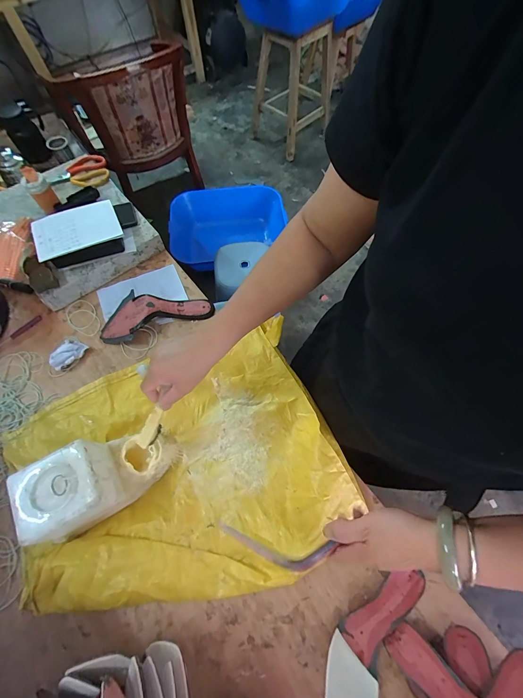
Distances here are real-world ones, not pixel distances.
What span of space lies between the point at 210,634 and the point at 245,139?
2416mm

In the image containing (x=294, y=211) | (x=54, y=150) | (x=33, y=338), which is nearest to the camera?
(x=33, y=338)

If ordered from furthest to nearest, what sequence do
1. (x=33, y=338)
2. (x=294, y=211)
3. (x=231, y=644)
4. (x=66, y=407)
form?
(x=294, y=211), (x=33, y=338), (x=66, y=407), (x=231, y=644)

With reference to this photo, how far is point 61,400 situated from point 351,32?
8.612 ft

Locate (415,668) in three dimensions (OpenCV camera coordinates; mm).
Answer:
(211, 438, 404)

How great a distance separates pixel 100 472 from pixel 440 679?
0.540 meters

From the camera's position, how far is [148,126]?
54.43 inches

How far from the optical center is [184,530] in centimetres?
48.7

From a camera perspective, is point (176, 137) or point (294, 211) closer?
point (176, 137)

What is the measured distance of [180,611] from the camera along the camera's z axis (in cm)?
45.8

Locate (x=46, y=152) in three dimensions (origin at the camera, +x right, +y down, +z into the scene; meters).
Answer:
(-0.885, -0.811, 1.216)

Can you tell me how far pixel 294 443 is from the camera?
53.6cm

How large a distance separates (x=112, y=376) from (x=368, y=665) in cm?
62.8

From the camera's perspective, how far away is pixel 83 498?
1.369 ft

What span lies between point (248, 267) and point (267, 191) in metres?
0.727

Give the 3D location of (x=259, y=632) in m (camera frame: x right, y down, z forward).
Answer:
(-0.003, 0.433, 0.450)

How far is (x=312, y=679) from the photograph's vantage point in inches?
16.68

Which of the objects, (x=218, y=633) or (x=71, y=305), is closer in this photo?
(x=218, y=633)

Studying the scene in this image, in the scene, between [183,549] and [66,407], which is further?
[66,407]

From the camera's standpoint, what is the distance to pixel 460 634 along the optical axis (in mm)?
423

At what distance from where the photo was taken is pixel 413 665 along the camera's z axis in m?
0.407

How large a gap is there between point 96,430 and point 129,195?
184.0 cm

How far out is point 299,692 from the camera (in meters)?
0.417
